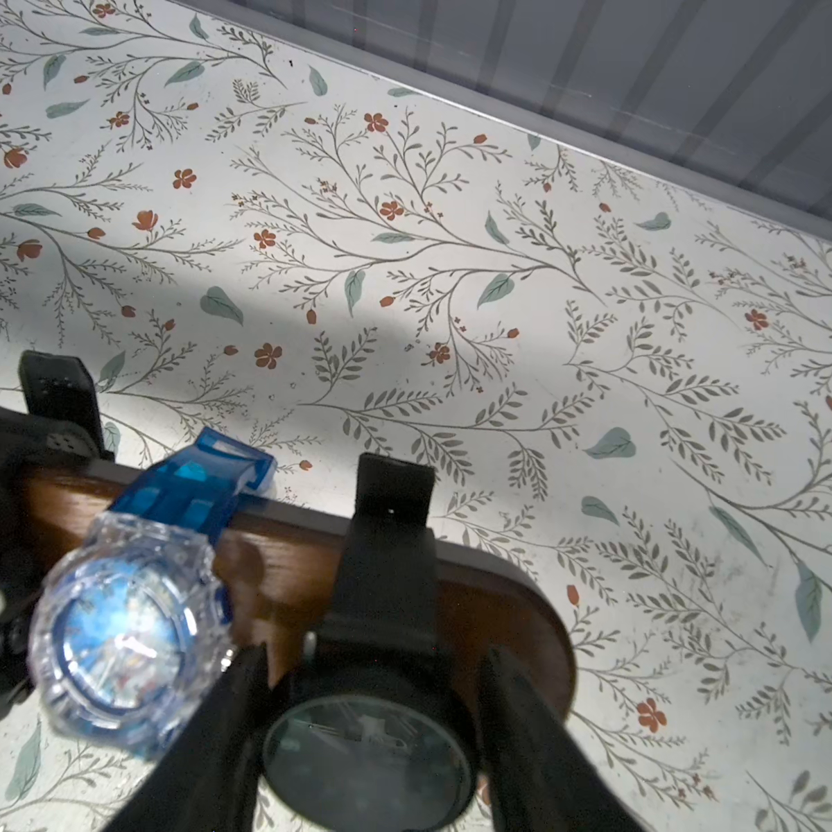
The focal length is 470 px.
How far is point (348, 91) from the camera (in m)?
0.359
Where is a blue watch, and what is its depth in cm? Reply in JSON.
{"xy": [129, 631], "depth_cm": 8.9}
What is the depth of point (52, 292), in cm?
29.3
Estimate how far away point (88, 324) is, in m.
0.288
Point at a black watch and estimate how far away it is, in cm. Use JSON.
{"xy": [369, 749], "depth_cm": 7.9}
